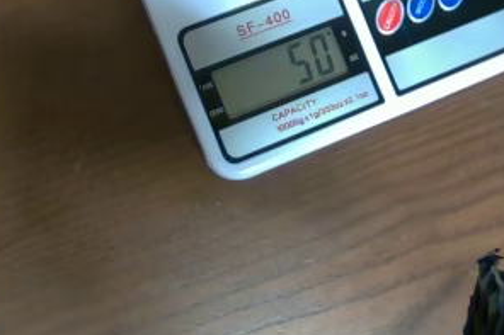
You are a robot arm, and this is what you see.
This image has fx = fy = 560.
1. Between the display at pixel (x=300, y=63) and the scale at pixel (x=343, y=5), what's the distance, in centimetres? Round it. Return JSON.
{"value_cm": 3}
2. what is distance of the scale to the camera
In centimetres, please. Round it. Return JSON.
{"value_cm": 22}
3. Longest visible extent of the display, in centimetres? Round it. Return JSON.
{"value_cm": 5}
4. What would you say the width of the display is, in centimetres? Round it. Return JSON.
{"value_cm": 2}
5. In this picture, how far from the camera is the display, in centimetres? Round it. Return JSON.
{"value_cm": 22}
